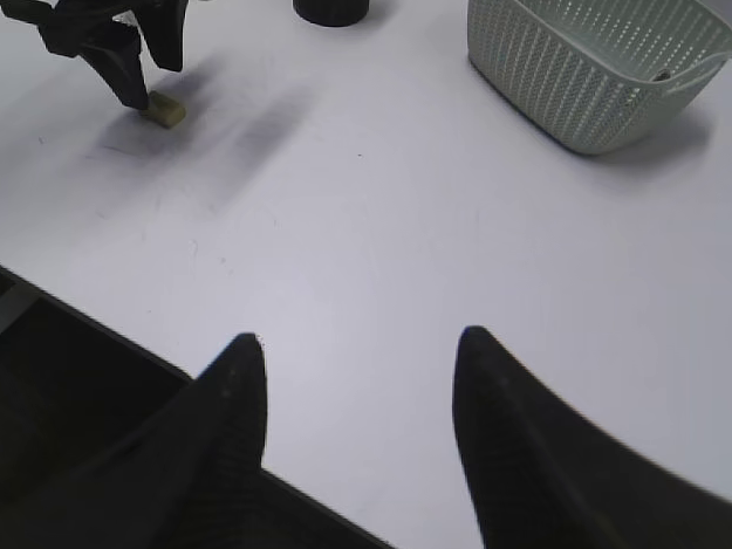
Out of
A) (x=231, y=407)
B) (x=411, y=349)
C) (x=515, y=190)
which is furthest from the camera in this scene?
(x=515, y=190)

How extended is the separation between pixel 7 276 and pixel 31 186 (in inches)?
2.88

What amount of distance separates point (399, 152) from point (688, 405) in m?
0.275

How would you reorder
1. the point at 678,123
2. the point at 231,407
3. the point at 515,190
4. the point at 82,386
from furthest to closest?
the point at 82,386
the point at 678,123
the point at 515,190
the point at 231,407

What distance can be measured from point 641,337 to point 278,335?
0.244 m

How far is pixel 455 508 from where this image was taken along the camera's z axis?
32.4cm

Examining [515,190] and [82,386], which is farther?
[82,386]

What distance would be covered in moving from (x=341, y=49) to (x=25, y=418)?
0.911 meters

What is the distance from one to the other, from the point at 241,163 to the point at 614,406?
317 mm

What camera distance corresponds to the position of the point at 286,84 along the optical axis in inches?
19.95

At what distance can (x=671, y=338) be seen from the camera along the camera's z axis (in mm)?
395

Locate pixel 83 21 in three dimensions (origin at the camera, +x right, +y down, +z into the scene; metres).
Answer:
(-0.178, -0.159, 0.361)

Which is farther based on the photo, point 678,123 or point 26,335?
point 26,335

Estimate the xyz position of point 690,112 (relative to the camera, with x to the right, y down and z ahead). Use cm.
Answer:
(30.3, -15.1, 53.5)

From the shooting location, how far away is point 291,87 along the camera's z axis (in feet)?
1.658

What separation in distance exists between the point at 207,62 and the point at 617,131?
0.355m

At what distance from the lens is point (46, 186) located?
0.421 m

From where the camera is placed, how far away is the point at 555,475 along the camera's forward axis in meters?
0.071

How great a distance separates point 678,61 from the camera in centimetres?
50.5

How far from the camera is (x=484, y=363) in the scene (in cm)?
10.2

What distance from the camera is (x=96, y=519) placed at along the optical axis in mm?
62

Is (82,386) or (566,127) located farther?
(82,386)

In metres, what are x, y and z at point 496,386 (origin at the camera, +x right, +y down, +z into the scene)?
(0.021, 0.018, 0.094)
